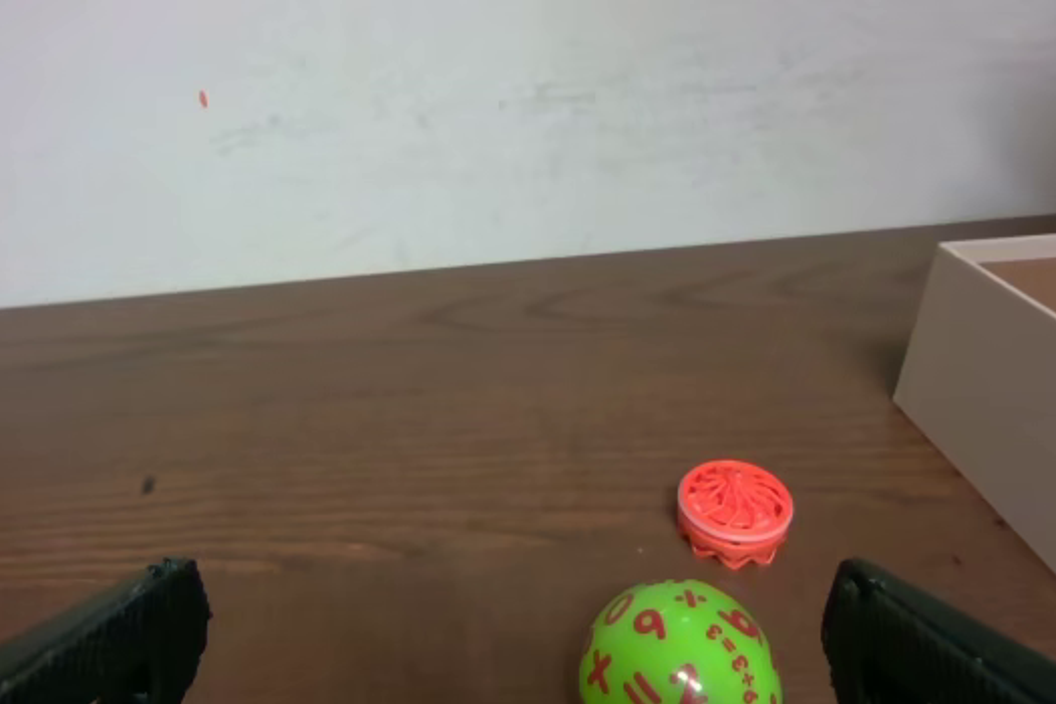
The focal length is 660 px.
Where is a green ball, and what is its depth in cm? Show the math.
Pixel: (674, 664)
Edges: (586, 651), (769, 651)
Size in the image = 769 − 586 = 183 px
True size ≈ 5.8 cm
Depth = focal length × true size / size in the image = 660 × 5.8 / 183 = 20.9 cm
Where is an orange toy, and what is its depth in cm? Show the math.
Pixel: (733, 499)
Edges: (678, 514), (791, 514)
Size in the image = 791 − 678 = 113 px
True size ≈ 5.0 cm
Depth = focal length × true size / size in the image = 660 × 5.0 / 113 = 29.2 cm
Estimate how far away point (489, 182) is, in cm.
56.6
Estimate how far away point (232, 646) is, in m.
0.284
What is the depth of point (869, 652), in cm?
8.9
